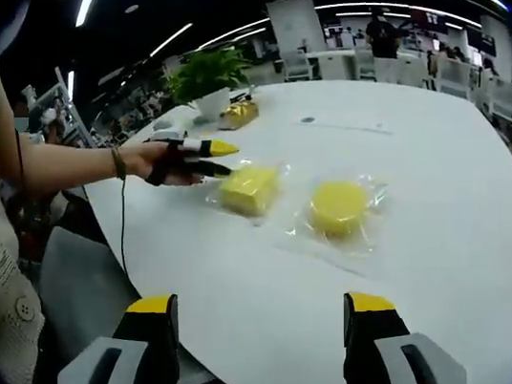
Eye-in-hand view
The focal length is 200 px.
<question>Tell me the width of the square block near [249, 189] in the real world.</question>
<answer>10.2 centimetres</answer>
<question>Judging from the image, how far is the round block near [339, 207] from the square block near [249, 189]?</question>
<answer>14.4 centimetres</answer>
<question>What's the depth of the square block near [249, 189] in this frame?</question>
<answer>32.4 centimetres</answer>
